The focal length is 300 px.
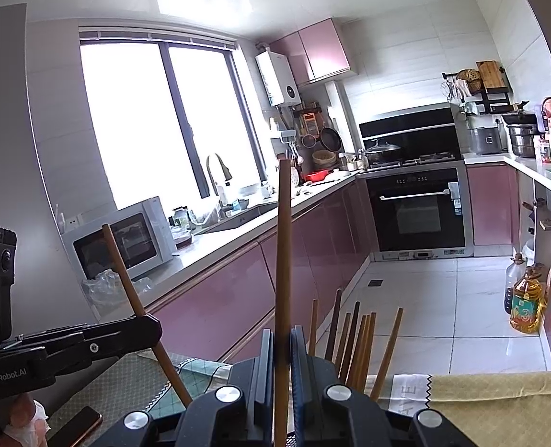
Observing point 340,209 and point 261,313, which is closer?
point 261,313

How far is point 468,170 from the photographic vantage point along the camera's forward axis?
1787 millimetres

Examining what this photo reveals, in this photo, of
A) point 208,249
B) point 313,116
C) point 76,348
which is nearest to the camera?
point 76,348

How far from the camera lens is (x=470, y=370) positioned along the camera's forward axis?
989mm

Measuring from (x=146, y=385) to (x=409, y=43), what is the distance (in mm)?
2978

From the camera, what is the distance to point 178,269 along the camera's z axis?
914mm

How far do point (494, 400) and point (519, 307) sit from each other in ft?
4.177

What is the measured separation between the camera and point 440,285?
175.7 centimetres

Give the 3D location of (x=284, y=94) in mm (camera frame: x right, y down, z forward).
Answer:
(78, -1133, 2408)

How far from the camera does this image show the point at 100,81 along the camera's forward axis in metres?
1.322

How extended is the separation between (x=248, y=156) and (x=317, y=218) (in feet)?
3.206

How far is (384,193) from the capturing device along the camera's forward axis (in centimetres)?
220.7

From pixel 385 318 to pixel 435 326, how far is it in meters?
0.330

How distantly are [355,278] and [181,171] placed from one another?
1.463 m

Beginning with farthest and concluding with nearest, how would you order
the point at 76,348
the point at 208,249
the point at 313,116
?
the point at 313,116, the point at 208,249, the point at 76,348

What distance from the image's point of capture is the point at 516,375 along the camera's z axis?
9.49 inches

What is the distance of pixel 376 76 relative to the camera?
94.75 inches

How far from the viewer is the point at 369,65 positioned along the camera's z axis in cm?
240.2

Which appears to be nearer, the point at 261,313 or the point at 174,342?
the point at 174,342

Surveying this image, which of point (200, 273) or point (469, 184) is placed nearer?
point (200, 273)

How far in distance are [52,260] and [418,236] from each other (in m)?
2.338

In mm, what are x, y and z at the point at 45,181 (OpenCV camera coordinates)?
(-972, -220, 967)

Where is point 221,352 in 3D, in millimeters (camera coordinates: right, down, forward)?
(-197, 458, 975)
